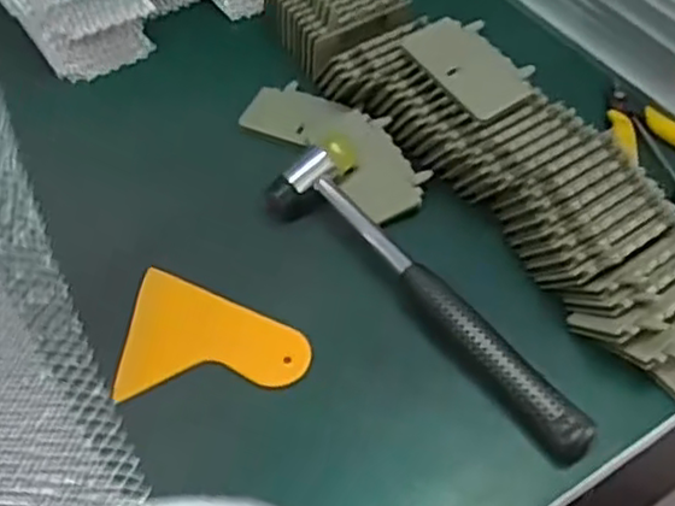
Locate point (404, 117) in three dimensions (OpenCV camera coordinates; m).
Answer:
(0.044, -0.088, 0.531)

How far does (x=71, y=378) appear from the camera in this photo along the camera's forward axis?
0.695 feet

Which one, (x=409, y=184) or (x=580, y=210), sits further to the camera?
(x=409, y=184)

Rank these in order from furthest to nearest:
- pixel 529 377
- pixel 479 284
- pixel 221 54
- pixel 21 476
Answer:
pixel 221 54 > pixel 479 284 > pixel 529 377 > pixel 21 476

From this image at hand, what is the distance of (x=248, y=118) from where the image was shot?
21.87 inches

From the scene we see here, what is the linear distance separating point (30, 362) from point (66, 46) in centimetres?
43.5

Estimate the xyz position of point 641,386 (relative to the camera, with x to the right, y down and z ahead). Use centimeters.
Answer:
(16.4, 7.2, 43.5)

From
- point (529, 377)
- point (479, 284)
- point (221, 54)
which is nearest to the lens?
point (529, 377)

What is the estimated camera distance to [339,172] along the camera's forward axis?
1.669 feet

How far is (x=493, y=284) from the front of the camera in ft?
1.586

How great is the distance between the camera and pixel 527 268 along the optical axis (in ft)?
1.575

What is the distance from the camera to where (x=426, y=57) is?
52.8 centimetres

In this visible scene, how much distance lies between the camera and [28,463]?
205 mm

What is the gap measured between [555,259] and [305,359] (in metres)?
0.152

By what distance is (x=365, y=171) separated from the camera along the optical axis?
1.699ft

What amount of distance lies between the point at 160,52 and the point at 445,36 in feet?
0.719

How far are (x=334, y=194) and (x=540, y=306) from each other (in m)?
0.141

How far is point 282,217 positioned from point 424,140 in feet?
0.343

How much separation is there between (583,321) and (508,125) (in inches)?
5.26

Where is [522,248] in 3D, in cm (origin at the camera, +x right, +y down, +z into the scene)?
(11.1, -0.3, 48.5)

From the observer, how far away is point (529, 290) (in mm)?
480

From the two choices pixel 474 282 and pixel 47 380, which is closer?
pixel 47 380

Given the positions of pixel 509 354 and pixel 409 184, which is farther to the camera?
pixel 409 184
